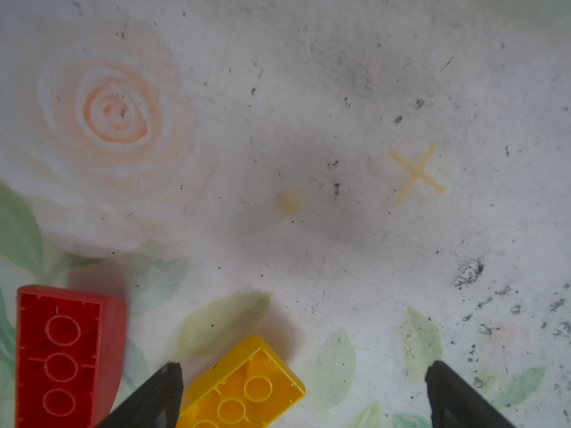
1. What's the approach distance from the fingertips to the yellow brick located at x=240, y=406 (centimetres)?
The yellow brick located at x=240, y=406 is 1.2 centimetres ahead.
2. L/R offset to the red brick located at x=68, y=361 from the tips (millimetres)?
Looks like 102 millimetres to the left.
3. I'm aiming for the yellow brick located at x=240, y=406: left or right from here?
Left!
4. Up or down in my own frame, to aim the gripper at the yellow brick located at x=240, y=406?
Move the gripper down.
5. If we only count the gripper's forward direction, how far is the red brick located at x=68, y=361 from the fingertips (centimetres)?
Roughly 1.5 centimetres ahead of the tips.
